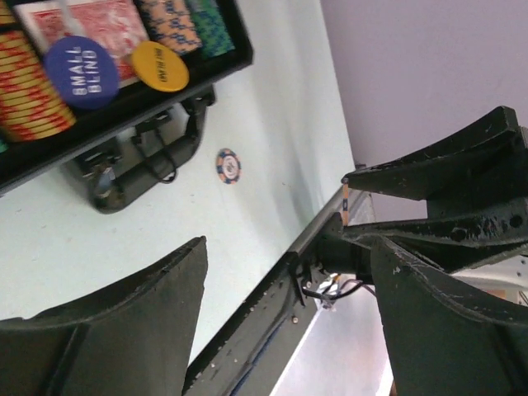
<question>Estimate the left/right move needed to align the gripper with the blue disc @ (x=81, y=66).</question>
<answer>left 14.0 centimeters</answer>
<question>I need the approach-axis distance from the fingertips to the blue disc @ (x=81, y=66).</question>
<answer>14.0 centimeters</answer>
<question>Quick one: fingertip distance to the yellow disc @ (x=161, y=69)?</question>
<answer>21.6 centimeters</answer>
